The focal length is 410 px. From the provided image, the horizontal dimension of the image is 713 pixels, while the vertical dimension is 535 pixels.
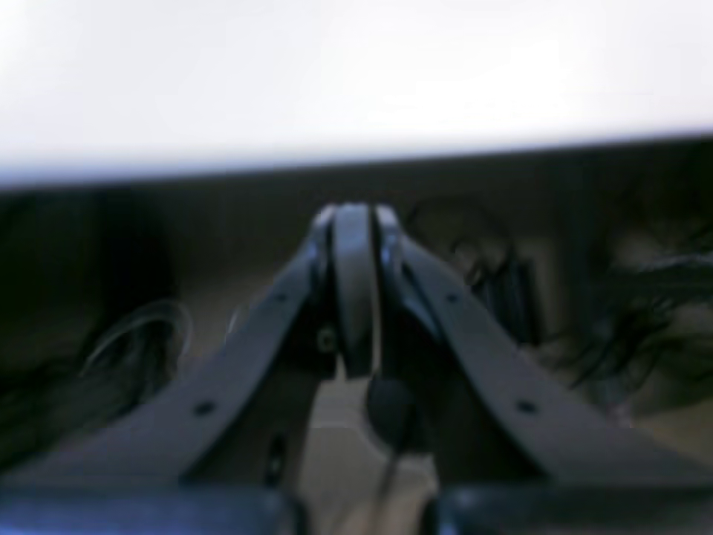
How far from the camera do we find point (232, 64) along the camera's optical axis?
0.16 metres

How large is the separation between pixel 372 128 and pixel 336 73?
0.03 m

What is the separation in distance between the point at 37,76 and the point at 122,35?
33 millimetres

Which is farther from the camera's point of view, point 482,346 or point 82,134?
point 82,134

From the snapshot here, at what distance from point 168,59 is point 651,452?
18.6cm

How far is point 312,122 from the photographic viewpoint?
0.554 ft

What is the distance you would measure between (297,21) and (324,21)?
0.039 feet

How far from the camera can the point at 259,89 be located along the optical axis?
0.17 metres

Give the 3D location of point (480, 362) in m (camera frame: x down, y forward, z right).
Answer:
(0.016, 0.067, 0.020)

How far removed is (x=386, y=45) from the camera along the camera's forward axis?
0.18 metres

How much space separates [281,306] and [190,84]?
0.399 ft

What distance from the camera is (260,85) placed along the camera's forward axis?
0.545 ft

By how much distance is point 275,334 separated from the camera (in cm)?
7.5

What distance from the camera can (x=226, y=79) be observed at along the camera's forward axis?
163mm

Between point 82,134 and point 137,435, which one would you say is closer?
point 137,435

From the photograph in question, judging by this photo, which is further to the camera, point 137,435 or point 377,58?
point 377,58

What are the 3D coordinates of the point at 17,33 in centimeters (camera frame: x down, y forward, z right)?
(-8.3, 14.6, -12.0)

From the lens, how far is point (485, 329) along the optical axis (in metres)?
0.07

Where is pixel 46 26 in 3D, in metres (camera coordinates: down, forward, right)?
(-0.087, 0.148, -0.111)

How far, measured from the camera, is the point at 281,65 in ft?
0.55

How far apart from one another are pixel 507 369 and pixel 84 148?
160 millimetres
